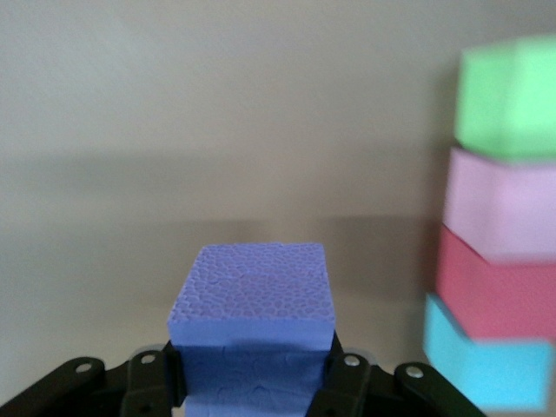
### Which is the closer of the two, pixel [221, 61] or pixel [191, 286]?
pixel [191, 286]

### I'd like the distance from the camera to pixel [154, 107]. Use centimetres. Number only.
24.4

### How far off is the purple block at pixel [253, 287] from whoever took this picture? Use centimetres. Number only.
13.3

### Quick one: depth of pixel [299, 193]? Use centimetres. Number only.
25.9

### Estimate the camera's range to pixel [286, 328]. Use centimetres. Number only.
11.6

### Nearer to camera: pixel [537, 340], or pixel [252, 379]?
pixel [252, 379]

